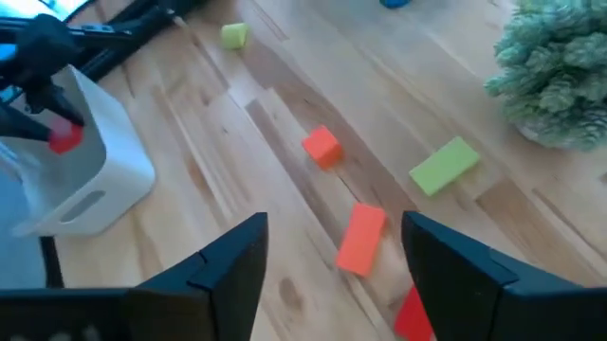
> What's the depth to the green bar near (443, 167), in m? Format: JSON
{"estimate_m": 0.290}
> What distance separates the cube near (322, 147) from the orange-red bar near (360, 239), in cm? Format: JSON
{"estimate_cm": 9.9}
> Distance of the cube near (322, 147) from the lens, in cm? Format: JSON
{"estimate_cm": 31.5}
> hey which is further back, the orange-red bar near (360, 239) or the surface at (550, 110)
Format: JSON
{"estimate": "orange-red bar near (360, 239)"}
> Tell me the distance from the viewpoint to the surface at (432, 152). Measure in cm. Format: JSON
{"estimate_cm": 31.2}
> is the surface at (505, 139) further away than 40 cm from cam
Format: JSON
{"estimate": false}
